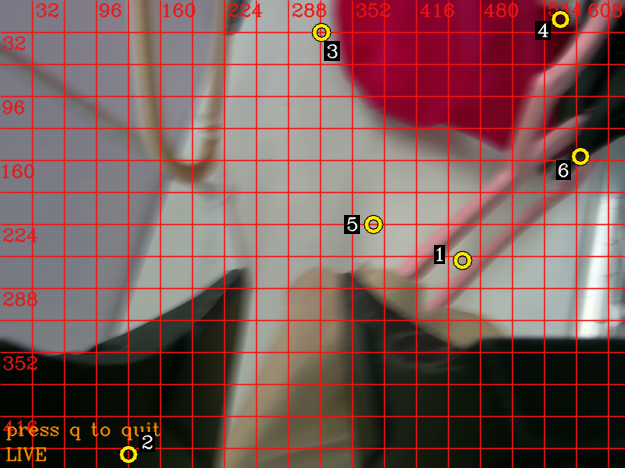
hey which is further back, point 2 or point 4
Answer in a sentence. As for point 2 and point 4, the farther away is point 4.
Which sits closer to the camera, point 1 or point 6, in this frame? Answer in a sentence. When point 1 and point 6 are compared by distance to the camera, the closer is point 6.
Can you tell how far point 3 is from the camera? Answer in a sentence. The distance between the lens and point 3 is 70.9 cm.
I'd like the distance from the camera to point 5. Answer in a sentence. The image puts point 5 at a depth of 56.6 cm.
